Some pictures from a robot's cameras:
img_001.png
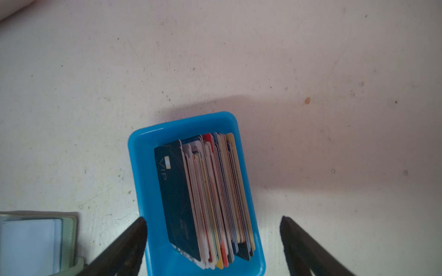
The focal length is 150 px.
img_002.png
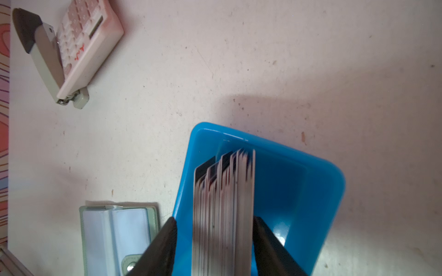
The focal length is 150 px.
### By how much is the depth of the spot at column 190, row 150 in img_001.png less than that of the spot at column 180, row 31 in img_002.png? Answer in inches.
1.7

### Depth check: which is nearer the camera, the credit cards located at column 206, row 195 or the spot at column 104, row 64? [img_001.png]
credit cards located at column 206, row 195

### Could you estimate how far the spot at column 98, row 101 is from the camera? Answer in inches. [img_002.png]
9.2

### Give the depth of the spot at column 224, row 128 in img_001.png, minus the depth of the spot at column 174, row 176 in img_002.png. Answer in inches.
-1.5

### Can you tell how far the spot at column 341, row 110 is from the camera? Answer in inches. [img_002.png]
4.3

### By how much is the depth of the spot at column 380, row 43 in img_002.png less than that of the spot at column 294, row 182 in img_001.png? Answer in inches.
2.6

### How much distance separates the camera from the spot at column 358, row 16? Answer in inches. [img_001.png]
7.0

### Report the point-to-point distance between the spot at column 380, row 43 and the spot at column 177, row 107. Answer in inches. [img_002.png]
6.5

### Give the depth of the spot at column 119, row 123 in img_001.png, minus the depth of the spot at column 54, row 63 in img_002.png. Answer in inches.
-2.3

